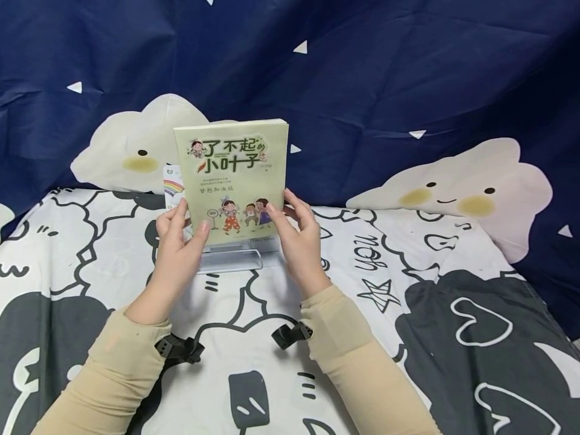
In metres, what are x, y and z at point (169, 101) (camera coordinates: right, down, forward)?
(-0.219, -0.235, 0.506)

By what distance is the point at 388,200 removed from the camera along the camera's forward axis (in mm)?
726

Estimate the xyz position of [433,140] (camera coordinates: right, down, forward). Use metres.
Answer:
(0.256, -0.155, 0.548)

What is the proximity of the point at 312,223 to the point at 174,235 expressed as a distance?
18.2 centimetres

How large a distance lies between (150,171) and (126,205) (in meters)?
0.106

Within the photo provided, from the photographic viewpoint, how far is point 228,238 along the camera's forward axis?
1.559ft

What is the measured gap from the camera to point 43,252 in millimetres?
495

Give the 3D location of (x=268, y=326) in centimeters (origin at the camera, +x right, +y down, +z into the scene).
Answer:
(-3.6, 19.5, 46.2)

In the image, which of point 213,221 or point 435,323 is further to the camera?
point 435,323

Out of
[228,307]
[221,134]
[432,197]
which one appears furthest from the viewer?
[432,197]

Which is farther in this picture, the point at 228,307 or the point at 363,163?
the point at 363,163

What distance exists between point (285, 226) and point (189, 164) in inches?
6.31

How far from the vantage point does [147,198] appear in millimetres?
663

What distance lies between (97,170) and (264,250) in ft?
1.410

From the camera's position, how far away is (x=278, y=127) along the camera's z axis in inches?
15.01

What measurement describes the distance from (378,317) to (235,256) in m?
0.280

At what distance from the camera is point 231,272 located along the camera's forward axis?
532 mm

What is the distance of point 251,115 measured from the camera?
552 mm

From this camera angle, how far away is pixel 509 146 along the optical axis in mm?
611

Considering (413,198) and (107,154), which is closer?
(107,154)

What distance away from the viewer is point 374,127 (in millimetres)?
555

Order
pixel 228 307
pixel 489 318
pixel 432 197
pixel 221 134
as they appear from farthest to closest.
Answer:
pixel 432 197 > pixel 489 318 > pixel 228 307 > pixel 221 134

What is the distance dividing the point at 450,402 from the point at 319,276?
10.77 inches
